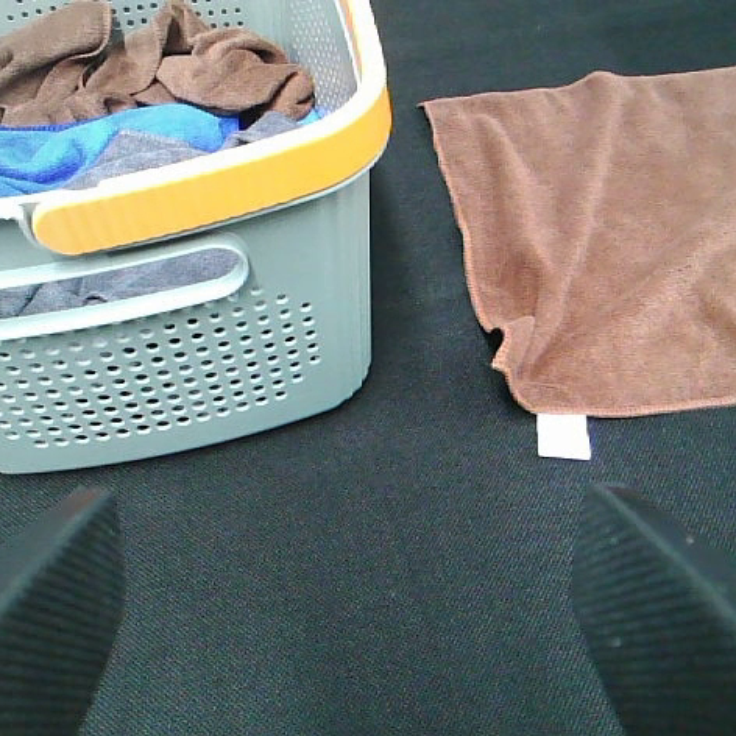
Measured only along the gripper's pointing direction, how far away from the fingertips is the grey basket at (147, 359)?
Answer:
22.4 cm.
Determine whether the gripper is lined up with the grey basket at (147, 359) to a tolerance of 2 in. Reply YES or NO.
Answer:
NO.
